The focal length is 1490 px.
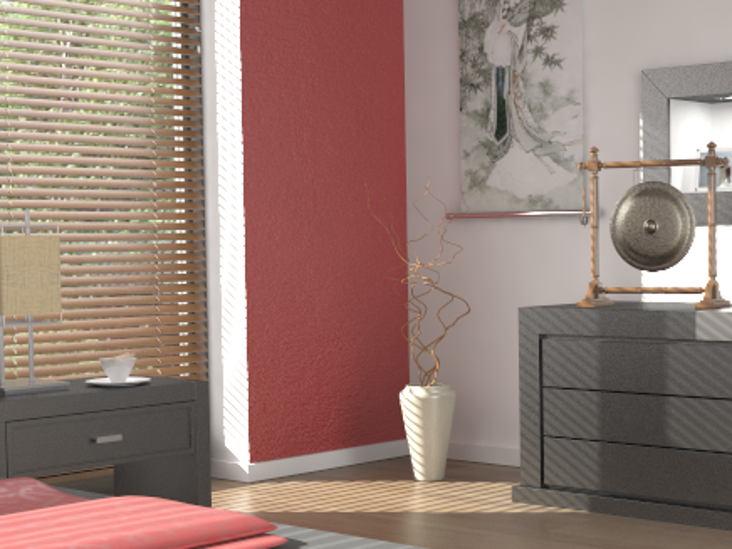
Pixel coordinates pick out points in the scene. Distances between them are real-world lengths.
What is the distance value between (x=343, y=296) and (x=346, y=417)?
44 centimetres

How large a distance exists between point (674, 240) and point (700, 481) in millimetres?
755

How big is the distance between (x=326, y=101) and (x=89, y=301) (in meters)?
1.13

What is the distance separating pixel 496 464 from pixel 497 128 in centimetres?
122

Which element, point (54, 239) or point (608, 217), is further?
point (608, 217)

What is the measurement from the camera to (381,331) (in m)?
5.59

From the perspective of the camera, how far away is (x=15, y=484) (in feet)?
9.70

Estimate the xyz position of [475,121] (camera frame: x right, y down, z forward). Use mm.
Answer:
(401, -554, 5406)

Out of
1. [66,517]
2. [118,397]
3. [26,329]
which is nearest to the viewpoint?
[66,517]

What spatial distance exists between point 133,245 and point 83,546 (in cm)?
280

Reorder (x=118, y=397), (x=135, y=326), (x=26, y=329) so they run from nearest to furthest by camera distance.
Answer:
(x=118, y=397), (x=26, y=329), (x=135, y=326)

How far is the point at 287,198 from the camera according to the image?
5264 mm

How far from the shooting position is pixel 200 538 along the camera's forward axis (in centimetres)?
240

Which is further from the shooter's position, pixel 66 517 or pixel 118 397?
pixel 118 397

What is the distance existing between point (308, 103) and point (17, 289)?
1594mm

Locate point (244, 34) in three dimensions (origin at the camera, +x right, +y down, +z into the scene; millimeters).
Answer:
(-407, -812, 5127)

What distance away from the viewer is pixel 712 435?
4093mm

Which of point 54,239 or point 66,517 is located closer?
point 66,517

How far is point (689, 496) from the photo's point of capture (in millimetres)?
4155

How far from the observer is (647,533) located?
159 inches

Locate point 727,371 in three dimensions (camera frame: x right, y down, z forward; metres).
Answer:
(1.00, 0.27, 4.05)

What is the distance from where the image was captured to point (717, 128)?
16.3 feet

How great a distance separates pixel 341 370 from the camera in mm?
5449
